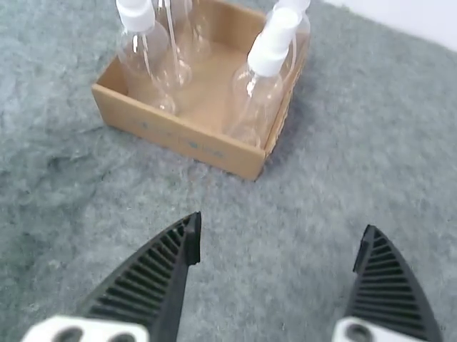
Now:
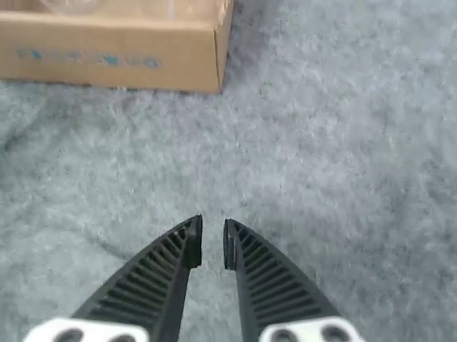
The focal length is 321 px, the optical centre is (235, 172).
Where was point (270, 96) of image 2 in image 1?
[286, 193]
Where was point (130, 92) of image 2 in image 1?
[194, 162]
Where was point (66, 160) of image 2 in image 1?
[140, 198]
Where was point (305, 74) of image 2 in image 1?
[313, 184]
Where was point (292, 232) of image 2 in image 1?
[276, 292]
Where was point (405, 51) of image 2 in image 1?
[383, 188]
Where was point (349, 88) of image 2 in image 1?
[338, 203]
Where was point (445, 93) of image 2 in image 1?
[399, 226]
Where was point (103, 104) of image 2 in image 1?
[175, 165]
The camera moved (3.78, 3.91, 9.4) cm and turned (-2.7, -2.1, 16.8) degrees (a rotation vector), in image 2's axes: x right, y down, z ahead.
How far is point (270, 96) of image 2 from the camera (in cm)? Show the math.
Match in image 1: (286, 193)
Lens distortion: small
Corrected for the turn = (286, 193) rotated by (2.7, 2.1, -16.8) degrees = (300, 161)
Parallax in y = 161 - 96 = 65 px
Pixels from centre = 161 - 172 = -11 px
Depth = (focal length * move down - pixels from centre * move ahead) / parallax = (321 * 3.91 - (-11) * 9.4) / 65 = (1255.11 - (-103.4)) / 65 = 1358.51 / 65 = 20.9 cm
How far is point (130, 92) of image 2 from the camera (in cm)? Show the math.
Match in image 1: (194, 162)
Lens distortion: small
Corrected for the turn = (194, 162) rotated by (2.7, 2.1, -16.8) degrees = (202, 158)
Parallax in x = 202 - 130 = 72 px
Pixels from centre = 202 - 235 = -33 px
Depth = (focal length * move right - pixels from centre * move ahead) / parallax = (321 * 3.78 - (-33) * 9.4) / 72 = (1213.38 - (-310.2)) / 72 = 1523.58 / 72 = 21.2 cm
